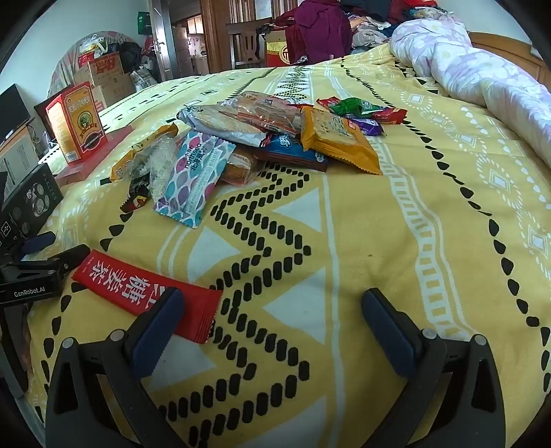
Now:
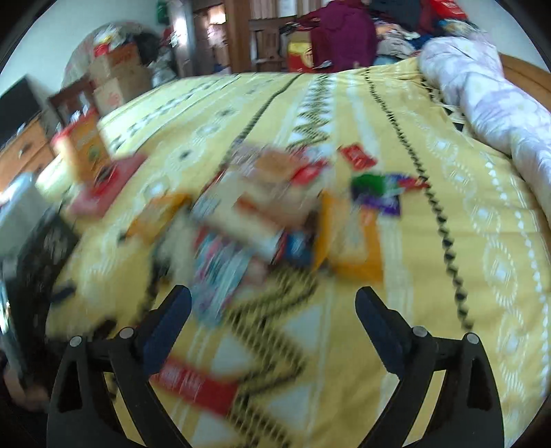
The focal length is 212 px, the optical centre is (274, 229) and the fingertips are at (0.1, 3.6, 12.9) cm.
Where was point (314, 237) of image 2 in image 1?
[300, 135]
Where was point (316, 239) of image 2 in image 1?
[303, 131]
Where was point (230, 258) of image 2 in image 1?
[213, 148]
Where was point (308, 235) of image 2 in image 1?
[293, 133]
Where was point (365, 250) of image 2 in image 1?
[354, 138]
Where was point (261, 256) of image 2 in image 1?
[246, 143]
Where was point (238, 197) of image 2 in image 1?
[222, 110]
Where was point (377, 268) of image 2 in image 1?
[371, 154]
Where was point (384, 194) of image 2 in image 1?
[365, 117]
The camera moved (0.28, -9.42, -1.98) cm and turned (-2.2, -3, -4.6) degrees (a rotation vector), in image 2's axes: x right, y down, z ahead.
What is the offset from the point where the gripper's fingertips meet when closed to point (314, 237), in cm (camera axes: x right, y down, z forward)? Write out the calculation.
In image 1: (300, 135)
Lens distortion: small
With the camera's turn undone = (300, 135) rotated by (2.2, 3, 4.6) degrees = (320, 127)
Parallax in y = 127 - 237 = -110 px
Pixels from centre = 127 - 229 = -102 px
Depth = (focal length × move down - pixels from centre × move ahead) / parallax = (212 × (-9.42) - (-102) × (-1.98)) / (-110) = (-1997.04 - 201.96) / (-110) = -2199 / (-110) = 20.0 cm
Right of the camera = (x - centre x) × depth / focal length = (314 - 274) × 20.0 / 212 = 3.8 cm
Down from the camera = (y - centre y) × depth / focal length = (237 - 229) × 20.0 / 212 = 0.8 cm
From the fingertips = (right, down, depth) - fingertips = (3.8, 0.8, 20.0) - (0.1, 3.6, 12.9) = (3.7, -2.8, 7.1) cm
Is that point where the fingertips would close? no
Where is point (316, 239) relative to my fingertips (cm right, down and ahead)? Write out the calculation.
In image 1: (303, 131)
Lens distortion: small
With the camera's turn undone = (303, 131) rotated by (2.2, 3, 4.6) degrees = (323, 123)
Parallax in y = 123 - 239 = -116 px
Pixels from centre = 123 - 229 = -106 px
Depth = (focal length × move down - pixels from centre × move ahead) / parallax = (212 × (-9.42) - (-106) × (-1.98)) / (-116) = (-1997.04 - 209.88) / (-116) = -2206.92 / (-116) = 19.0 cm
Right of the camera = (x - centre x) × depth / focal length = (316 - 274) × 19.0 / 212 = 3.8 cm
Down from the camera = (y - centre y) × depth / focal length = (239 - 229) × 19.0 / 212 = 0.9 cm
From the fingertips = (right, down, depth) - fingertips = (3.8, 0.9, 19.0) - (0.1, 3.6, 12.9) = (3.7, -2.7, 6.1) cm
Is that point where the fingertips would close? no
